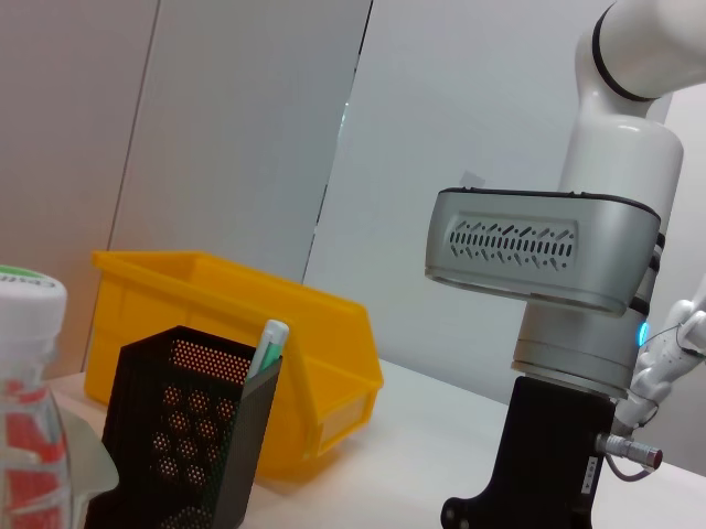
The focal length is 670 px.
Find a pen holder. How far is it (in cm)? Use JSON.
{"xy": [188, 441], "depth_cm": 35.7}
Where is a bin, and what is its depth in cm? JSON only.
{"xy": [320, 364], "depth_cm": 59.7}
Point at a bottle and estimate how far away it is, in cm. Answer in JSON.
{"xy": [28, 364], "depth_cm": 17.5}
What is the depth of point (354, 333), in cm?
58.5
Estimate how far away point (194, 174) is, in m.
0.67
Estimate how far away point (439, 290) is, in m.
0.90
